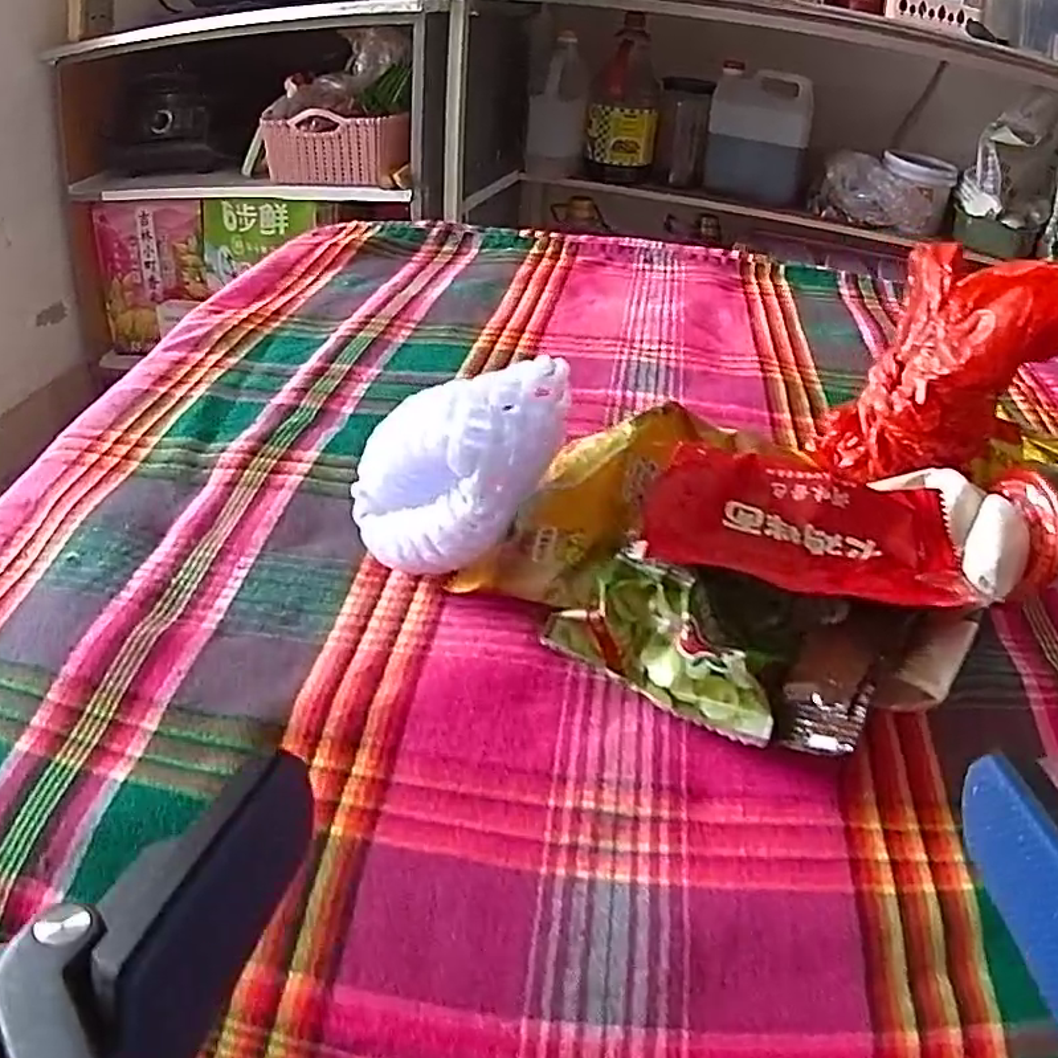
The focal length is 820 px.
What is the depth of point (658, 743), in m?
0.206
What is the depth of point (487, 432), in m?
0.215
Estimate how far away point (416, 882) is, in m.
0.163
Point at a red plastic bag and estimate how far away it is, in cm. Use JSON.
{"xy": [972, 325], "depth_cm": 24.3}
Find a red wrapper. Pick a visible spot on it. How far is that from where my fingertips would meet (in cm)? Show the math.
Where the fingertips would meet: pixel (632, 733), depth ≈ 13.1 cm
Red wrapper: pixel (780, 522), depth ≈ 23.5 cm
Forward = object depth - fingertip depth = 23.5 - 13.1 = 10.4 cm
Right of the fingertips ≈ 4.3 cm
Down from the fingertips ≈ -3.4 cm
Total distance = sqrt(forward^2 + right^2 + down^2) = sqrt(10.4^2 + 4.3^2 + (-3.4)^2) = 11.8 cm
